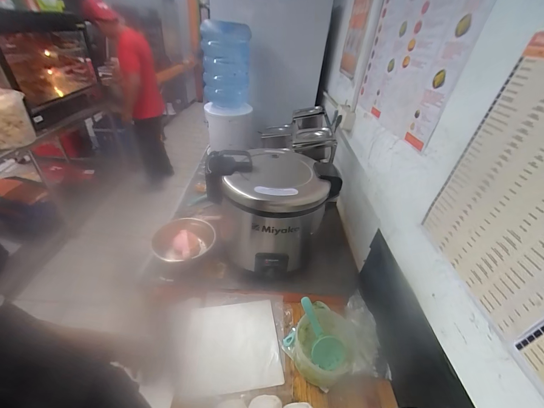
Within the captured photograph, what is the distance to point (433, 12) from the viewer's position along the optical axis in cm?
59.7

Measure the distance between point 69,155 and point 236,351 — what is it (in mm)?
2456

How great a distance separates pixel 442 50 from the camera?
0.570 meters

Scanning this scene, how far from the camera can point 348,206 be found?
1044 mm

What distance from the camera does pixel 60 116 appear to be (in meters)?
1.620

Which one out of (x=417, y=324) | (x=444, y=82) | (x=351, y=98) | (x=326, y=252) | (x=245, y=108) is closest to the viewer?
(x=444, y=82)

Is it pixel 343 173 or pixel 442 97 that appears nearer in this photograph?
pixel 442 97

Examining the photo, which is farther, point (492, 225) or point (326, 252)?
point (326, 252)

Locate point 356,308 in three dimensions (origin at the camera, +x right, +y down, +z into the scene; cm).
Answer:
(26.4, 32.8, 75.7)

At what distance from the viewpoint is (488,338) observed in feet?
1.392

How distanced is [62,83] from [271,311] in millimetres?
2208

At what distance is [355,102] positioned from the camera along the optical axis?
3.538 feet

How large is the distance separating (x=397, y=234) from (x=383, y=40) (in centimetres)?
69.2

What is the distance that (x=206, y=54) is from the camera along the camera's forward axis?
1.217m

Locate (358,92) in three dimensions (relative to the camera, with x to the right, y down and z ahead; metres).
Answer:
(0.371, -0.478, 1.034)

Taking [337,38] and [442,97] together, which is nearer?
[442,97]

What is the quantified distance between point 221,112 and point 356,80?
700 mm

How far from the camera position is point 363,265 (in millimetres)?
890

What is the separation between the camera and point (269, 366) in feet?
2.318

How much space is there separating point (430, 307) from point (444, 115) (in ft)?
1.455

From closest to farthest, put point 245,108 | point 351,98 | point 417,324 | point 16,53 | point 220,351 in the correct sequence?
point 417,324 → point 220,351 → point 351,98 → point 245,108 → point 16,53

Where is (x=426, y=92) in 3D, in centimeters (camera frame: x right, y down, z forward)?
(39.0, -28.3, 61.2)

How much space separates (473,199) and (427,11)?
1.650 ft
